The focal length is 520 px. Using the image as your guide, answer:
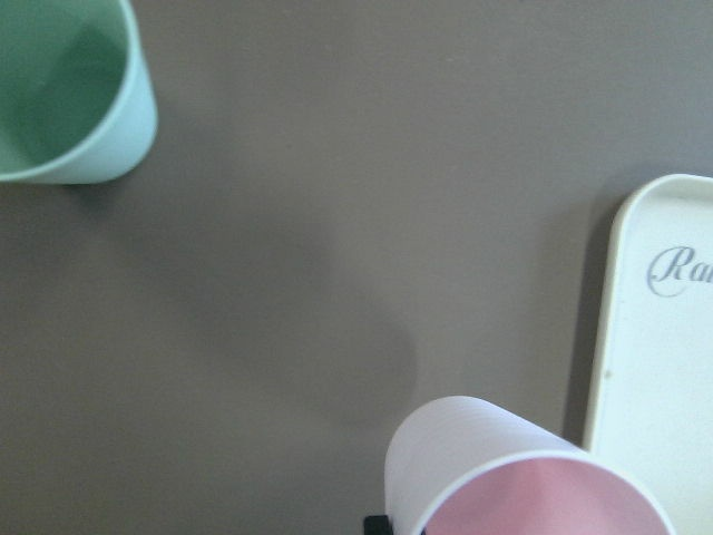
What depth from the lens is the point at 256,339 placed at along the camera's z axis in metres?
0.243

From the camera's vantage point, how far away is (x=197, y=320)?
0.238 meters

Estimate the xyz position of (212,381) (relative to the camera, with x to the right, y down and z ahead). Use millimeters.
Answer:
(-67, 51, 240)

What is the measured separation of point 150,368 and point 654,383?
0.257m

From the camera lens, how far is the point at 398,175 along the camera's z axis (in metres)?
0.252

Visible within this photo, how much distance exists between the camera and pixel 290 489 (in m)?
0.247

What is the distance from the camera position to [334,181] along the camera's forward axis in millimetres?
247

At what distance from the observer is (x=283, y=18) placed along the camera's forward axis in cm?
24.1

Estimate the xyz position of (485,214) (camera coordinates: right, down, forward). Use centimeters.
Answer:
(6.4, -2.8, 26.0)

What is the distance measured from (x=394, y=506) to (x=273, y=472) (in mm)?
103

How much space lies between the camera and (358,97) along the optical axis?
0.812ft

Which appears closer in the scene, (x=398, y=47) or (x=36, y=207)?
(x=36, y=207)

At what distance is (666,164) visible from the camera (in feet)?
0.905

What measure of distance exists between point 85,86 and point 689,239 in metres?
0.308

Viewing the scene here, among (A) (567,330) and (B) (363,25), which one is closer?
(B) (363,25)

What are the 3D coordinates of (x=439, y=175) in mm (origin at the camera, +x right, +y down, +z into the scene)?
(41, -47, 255)

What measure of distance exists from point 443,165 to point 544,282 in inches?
3.13

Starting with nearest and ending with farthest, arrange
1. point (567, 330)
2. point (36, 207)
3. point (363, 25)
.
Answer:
point (36, 207), point (363, 25), point (567, 330)

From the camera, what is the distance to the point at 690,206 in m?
0.277

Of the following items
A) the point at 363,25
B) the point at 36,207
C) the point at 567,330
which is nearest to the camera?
the point at 36,207

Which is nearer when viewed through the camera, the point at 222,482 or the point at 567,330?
the point at 222,482

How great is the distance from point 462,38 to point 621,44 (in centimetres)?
8.7

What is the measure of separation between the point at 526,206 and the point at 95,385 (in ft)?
0.728
